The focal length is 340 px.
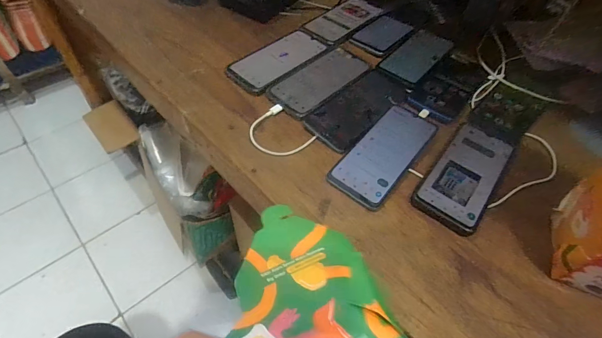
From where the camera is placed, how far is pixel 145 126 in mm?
949

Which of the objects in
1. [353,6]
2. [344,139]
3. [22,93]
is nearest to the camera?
[344,139]

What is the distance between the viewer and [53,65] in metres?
1.574

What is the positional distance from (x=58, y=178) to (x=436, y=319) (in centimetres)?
143.3

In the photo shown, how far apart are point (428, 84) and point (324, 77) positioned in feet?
0.544

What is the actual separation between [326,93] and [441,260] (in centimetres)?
27.9

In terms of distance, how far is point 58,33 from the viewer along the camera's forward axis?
43.73 inches

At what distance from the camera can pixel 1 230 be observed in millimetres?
1171

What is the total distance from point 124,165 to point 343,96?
1.137 meters

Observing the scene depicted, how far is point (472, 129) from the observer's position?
0.477m

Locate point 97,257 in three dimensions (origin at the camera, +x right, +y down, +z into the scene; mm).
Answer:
(-681, 297, 1139)

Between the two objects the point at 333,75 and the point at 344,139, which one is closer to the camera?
the point at 344,139

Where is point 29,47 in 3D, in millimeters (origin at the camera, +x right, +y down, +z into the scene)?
(-1226, -547, 1538)

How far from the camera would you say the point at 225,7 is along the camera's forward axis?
0.655 meters

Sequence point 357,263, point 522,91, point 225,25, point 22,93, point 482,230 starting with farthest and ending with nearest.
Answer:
1. point 22,93
2. point 225,25
3. point 522,91
4. point 482,230
5. point 357,263

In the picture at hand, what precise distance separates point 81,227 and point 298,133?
1088mm

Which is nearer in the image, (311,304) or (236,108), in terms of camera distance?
(311,304)

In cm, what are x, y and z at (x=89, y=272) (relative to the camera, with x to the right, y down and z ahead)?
(-68.7, 33.8, 110.9)

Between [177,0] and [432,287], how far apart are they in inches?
26.39

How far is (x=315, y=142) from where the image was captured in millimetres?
461

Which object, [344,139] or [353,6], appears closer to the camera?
[344,139]

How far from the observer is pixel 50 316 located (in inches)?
40.33

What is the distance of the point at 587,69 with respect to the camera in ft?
1.707
